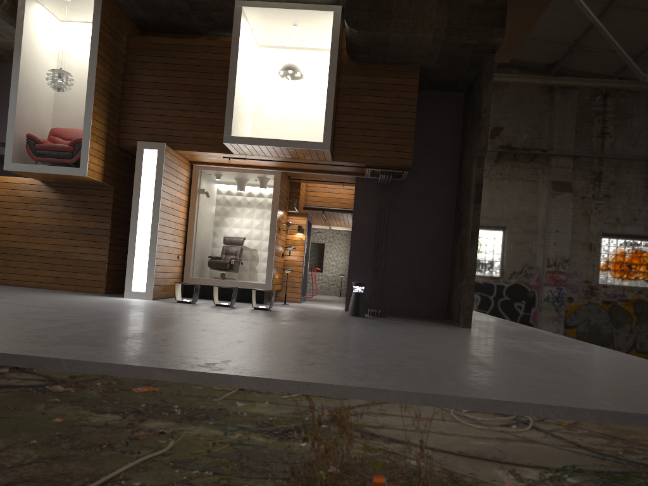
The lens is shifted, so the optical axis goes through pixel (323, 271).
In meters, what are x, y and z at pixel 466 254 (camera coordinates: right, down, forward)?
(2.73, -0.33, 10.78)

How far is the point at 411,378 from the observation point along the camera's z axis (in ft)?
14.7

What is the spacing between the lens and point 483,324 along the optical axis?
12020 mm

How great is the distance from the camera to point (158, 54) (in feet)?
37.7

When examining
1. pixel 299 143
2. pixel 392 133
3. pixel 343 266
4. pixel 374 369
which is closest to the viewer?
pixel 374 369

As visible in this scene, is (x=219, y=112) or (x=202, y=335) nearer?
(x=202, y=335)

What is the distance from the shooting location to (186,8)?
36.0ft

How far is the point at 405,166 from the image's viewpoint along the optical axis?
440 inches

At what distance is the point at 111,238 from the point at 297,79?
5027 mm

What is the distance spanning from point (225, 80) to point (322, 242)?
1121 centimetres

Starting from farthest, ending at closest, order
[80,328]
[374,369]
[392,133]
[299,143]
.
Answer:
[392,133] > [299,143] > [80,328] > [374,369]

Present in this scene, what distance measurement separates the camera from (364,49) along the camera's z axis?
1056cm

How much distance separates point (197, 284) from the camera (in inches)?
430

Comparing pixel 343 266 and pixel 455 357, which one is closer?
pixel 455 357

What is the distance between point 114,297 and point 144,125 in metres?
3.59

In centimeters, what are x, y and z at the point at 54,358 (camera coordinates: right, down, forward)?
(-196, 64, 409)

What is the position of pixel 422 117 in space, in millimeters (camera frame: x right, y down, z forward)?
(2204, -3441, 12555)

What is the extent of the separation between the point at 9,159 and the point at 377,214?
707cm

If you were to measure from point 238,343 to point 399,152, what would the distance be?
22.1 feet

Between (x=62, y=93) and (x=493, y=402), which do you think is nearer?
(x=493, y=402)

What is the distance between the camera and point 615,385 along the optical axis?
4.98 meters

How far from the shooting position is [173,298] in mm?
12090

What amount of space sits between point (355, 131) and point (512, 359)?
6389mm
